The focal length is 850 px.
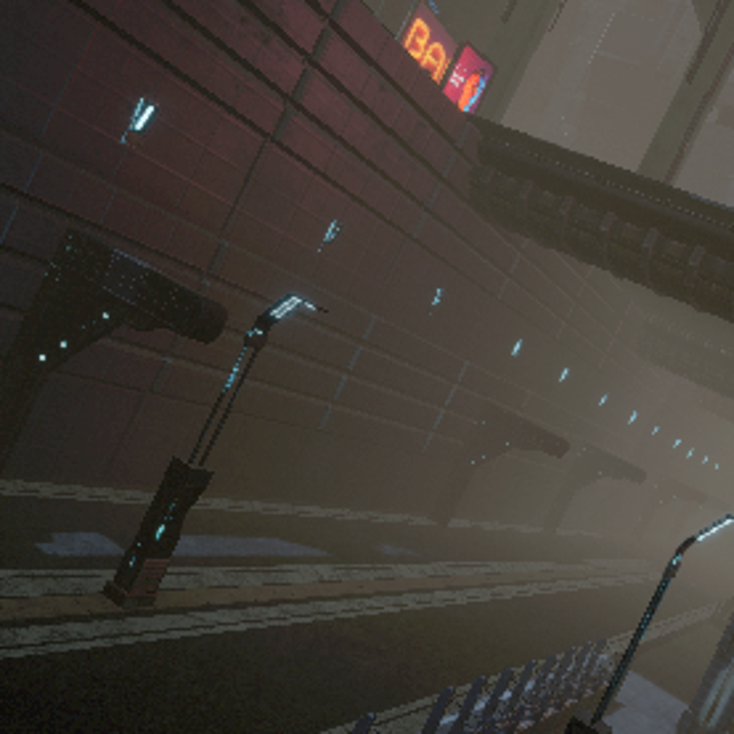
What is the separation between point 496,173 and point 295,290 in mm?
7049

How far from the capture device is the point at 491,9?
39476 millimetres

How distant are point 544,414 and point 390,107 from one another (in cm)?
1839

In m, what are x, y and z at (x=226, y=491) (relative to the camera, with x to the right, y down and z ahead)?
(-3.39, 3.30, 23.04)

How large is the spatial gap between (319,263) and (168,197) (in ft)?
15.8

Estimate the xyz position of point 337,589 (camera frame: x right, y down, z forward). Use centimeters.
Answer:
(-53, 505, 1937)

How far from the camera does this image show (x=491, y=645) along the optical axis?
20.0m

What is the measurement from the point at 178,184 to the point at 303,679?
32.6 feet

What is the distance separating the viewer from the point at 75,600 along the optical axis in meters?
14.0

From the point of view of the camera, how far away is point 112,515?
722 inches

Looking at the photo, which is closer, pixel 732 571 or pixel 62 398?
pixel 62 398

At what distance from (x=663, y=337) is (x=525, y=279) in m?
14.0

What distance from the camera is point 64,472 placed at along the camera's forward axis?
19.1 metres

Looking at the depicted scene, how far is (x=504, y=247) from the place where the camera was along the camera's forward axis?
2809cm

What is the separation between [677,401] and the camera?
170 feet

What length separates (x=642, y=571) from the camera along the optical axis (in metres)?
42.4

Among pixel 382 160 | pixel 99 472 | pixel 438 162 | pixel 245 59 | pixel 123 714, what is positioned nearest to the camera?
pixel 123 714

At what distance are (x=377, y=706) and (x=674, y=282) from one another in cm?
1341

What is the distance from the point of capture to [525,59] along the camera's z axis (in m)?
32.5

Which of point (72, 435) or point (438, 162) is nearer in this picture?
point (72, 435)

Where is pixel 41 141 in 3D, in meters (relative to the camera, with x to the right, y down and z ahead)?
(-5.26, -3.74, 16.25)

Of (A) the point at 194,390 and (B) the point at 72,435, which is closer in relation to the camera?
(B) the point at 72,435

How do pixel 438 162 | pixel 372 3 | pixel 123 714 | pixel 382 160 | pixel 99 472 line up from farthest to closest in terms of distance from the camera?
pixel 372 3 > pixel 438 162 > pixel 382 160 > pixel 99 472 > pixel 123 714
